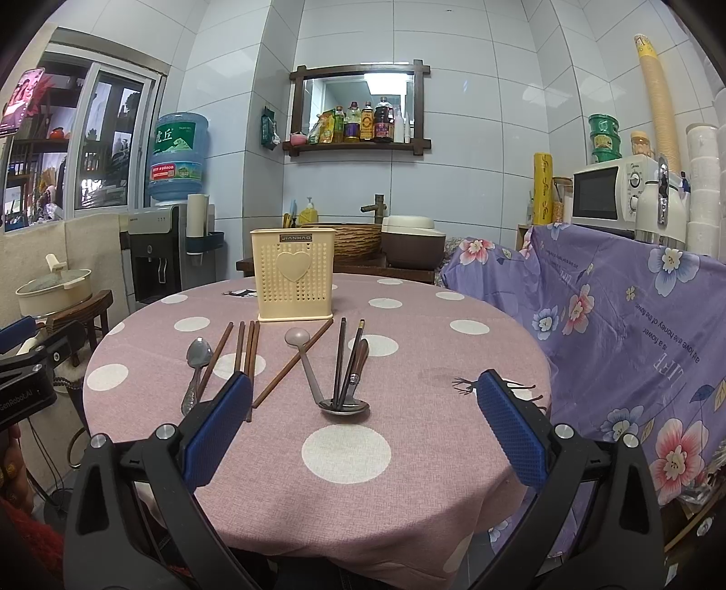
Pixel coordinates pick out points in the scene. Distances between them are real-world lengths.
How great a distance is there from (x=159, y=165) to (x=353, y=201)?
0.966m

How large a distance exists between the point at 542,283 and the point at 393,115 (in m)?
1.032

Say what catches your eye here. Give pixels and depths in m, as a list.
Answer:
- ladle [345,412]: 0.232 m
- holder [294,276]: 0.452 m

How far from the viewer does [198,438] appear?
0.207 feet

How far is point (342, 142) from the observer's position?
124.0 cm

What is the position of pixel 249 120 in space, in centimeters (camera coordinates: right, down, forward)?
(-50.2, -75.6, 97.9)

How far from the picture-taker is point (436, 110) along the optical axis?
1200mm

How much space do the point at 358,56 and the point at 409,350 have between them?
1624mm

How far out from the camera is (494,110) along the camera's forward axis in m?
1.142

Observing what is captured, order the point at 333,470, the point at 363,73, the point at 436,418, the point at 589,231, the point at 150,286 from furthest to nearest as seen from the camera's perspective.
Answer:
the point at 363,73, the point at 150,286, the point at 589,231, the point at 436,418, the point at 333,470

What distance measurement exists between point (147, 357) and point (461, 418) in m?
0.405

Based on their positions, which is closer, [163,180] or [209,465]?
[209,465]

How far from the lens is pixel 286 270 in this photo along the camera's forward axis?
1.462 ft

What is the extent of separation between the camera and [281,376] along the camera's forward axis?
0.300 m

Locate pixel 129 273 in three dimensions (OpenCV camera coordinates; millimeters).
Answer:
(-1045, -85, 917)

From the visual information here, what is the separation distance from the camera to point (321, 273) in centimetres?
46.4

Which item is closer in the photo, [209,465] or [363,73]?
[209,465]

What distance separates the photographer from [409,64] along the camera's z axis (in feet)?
3.659
